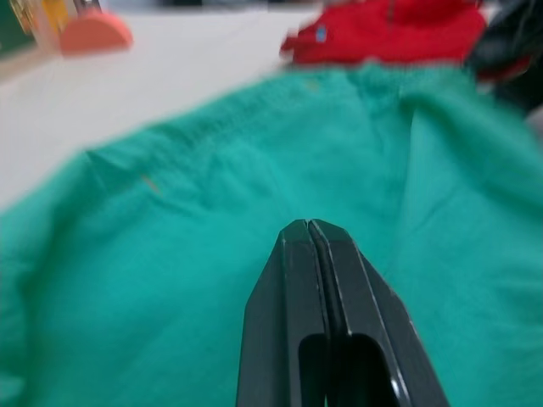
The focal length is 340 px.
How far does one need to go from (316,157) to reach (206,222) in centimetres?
5.6

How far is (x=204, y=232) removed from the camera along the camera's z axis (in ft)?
0.364

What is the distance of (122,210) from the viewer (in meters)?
0.112

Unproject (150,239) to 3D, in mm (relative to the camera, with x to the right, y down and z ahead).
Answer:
(-38, 12, 107)

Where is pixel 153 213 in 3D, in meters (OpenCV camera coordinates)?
(-0.040, 0.003, 0.114)

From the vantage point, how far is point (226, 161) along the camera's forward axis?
13.4 cm

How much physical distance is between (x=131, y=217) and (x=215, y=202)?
0.029 metres

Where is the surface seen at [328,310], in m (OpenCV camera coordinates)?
(0.011, 0.020, 0.061)

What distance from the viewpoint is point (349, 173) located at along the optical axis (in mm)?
135

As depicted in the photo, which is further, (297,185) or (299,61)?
(299,61)

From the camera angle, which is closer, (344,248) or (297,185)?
(344,248)

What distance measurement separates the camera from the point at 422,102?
165mm

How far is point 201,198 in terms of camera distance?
122 mm

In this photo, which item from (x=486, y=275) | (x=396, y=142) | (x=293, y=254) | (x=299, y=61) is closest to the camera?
(x=293, y=254)

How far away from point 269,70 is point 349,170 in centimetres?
24.7

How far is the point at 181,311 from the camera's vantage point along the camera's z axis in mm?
91

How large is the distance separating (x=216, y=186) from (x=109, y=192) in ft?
0.122

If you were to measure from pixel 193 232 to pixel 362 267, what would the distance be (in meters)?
0.062

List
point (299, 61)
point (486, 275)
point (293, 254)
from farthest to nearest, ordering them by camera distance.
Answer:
1. point (299, 61)
2. point (486, 275)
3. point (293, 254)

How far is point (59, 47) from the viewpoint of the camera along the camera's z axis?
0.459 m

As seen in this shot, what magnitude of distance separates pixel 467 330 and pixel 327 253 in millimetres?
54

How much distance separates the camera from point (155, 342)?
0.087 metres
